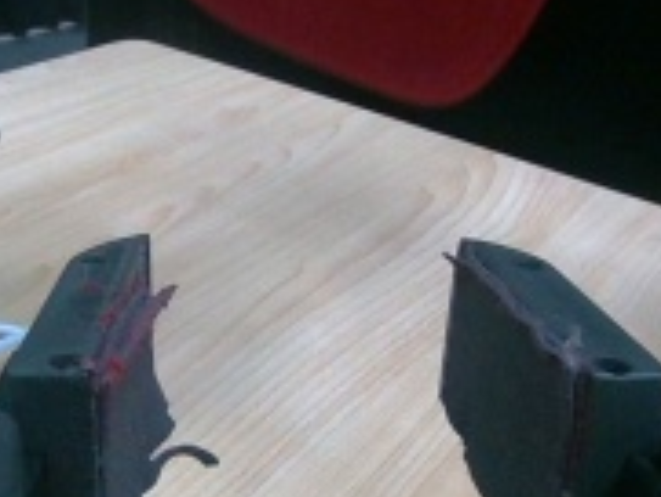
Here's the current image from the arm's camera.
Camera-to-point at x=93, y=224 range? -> 42.9 centimetres.
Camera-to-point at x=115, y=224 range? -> 43.2 centimetres.
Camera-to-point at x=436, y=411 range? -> 33.4 centimetres.
